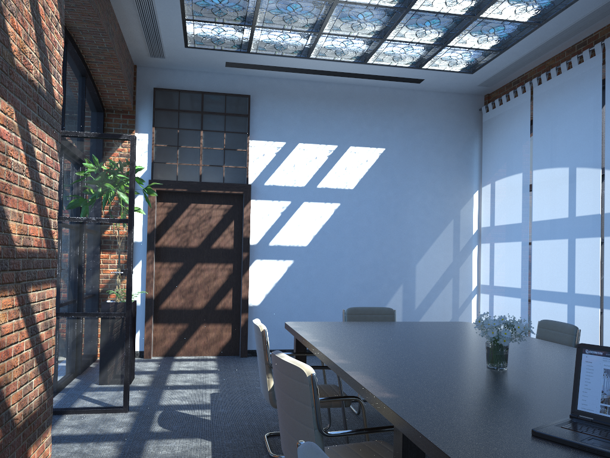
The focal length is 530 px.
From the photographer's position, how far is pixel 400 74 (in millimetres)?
7389

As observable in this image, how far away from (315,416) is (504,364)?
1.18 m

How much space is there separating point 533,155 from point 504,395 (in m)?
5.33

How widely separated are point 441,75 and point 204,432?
5711 mm

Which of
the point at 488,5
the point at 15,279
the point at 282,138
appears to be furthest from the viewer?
the point at 282,138

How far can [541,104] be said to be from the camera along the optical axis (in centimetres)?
667

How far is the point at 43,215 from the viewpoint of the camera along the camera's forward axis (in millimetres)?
3313

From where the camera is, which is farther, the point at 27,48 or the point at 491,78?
the point at 491,78

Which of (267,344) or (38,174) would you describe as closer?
(38,174)

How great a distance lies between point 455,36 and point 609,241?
112 inches

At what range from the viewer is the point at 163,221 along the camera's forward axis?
7367 millimetres

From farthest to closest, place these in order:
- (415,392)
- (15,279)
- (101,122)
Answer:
(101,122) → (15,279) → (415,392)

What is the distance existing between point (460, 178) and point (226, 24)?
4.20 metres

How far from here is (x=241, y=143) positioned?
7476 millimetres

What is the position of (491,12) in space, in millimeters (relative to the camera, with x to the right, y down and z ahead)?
(1957, -2492, 5550)

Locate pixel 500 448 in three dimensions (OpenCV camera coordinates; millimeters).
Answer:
(597, 605, 1610)

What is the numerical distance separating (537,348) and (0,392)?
325 centimetres

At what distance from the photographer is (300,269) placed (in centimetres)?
765

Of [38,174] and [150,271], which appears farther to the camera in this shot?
[150,271]

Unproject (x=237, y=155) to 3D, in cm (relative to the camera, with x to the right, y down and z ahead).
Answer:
(-95, -133, 746)

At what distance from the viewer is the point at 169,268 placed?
737 centimetres

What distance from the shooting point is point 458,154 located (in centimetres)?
814

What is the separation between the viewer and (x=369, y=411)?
192 inches
